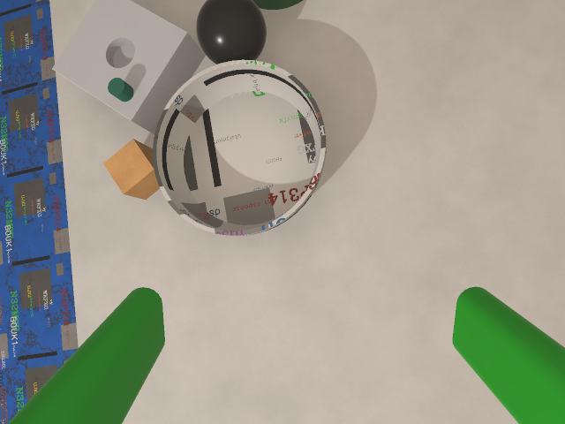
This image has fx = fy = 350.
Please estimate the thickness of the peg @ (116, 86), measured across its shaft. about 14 millimetres
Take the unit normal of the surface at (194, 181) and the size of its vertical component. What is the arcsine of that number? about 90 degrees
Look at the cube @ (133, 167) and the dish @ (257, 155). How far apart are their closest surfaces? about 4 millimetres
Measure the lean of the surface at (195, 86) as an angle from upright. about 3 degrees
